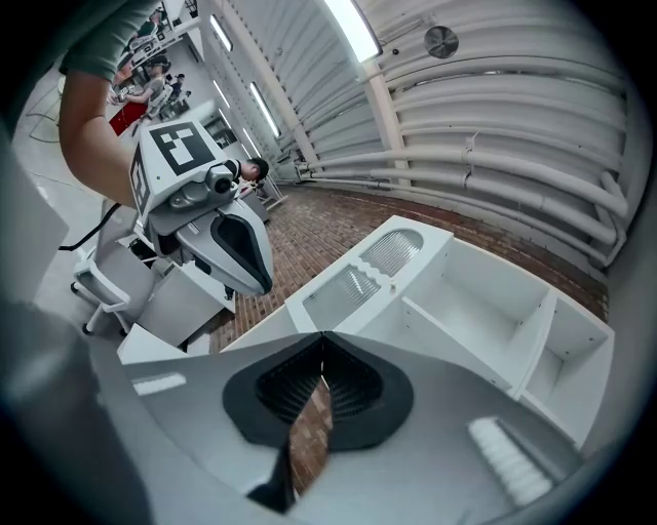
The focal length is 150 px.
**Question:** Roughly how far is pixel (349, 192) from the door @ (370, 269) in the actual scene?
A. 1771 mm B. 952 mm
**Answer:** A

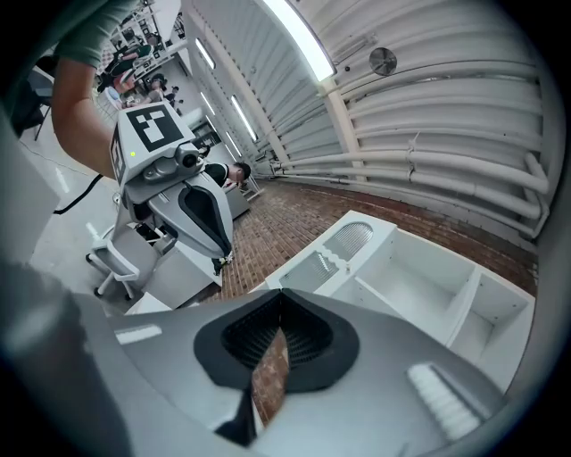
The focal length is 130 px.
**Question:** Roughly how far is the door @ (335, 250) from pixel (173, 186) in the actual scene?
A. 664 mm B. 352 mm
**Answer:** A

